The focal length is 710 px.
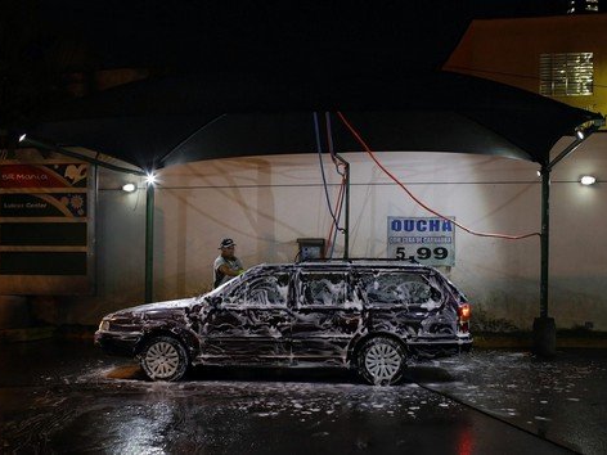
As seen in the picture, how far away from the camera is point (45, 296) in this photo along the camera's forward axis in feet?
50.0

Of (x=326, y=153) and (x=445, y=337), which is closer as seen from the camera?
(x=445, y=337)

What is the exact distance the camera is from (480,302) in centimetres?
1389

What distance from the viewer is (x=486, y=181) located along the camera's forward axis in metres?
14.0

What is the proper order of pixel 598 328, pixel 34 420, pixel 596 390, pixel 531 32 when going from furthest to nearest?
1. pixel 531 32
2. pixel 598 328
3. pixel 596 390
4. pixel 34 420

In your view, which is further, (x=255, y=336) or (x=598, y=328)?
(x=598, y=328)

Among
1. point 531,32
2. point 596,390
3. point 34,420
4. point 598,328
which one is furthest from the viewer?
point 531,32

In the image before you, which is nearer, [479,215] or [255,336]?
[255,336]

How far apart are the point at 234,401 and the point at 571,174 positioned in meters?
8.58

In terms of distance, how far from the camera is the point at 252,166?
583 inches

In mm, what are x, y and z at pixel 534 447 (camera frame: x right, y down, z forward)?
(2174, 2077, 6647)

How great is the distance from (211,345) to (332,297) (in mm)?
1739

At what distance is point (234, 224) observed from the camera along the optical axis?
14.8 m

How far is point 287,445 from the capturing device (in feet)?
21.9

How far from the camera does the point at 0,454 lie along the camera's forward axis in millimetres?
6485

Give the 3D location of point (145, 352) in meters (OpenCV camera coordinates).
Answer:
(-2.13, 1.70, 9.72)

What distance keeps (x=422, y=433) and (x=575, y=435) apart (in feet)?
5.05

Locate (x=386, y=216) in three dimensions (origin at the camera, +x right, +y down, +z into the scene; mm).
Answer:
(1662, -219, 14229)

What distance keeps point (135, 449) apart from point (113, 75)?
609 inches

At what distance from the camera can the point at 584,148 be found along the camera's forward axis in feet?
45.0

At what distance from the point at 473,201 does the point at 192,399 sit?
7556mm

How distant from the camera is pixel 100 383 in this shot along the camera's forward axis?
9.72m

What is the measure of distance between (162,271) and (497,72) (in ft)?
42.7
